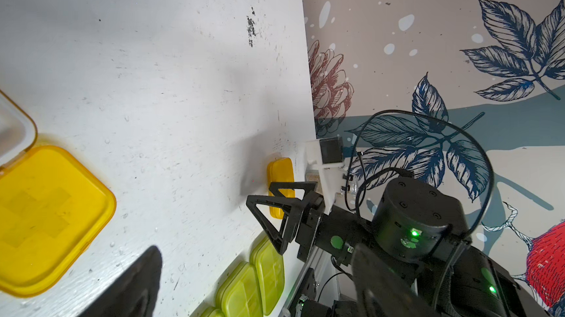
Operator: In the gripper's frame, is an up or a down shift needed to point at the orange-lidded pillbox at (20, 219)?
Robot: down
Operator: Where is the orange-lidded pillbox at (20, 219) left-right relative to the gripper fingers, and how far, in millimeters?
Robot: 148 millimeters to the left
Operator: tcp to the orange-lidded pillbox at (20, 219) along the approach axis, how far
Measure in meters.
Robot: 0.037 meters
